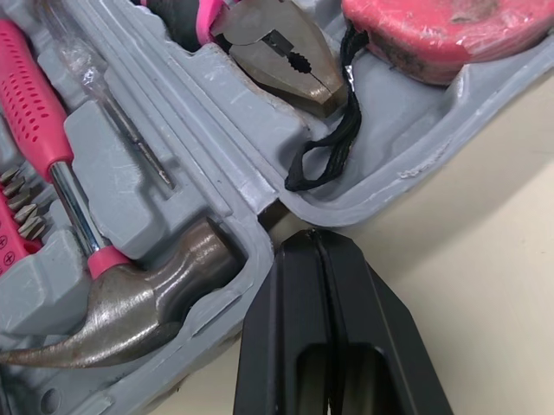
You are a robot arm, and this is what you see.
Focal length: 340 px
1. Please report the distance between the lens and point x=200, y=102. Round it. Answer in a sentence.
It's about 4 inches away.
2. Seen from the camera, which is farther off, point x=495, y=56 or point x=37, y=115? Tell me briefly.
Point x=37, y=115, by depth.
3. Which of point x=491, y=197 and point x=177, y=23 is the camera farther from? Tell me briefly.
Probably point x=177, y=23.
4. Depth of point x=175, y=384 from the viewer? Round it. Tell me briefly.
Looks like 3 inches.
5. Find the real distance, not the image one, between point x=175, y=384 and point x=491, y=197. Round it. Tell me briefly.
Close to 4 inches.
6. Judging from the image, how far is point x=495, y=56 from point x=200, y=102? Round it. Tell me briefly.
roughly 3 inches
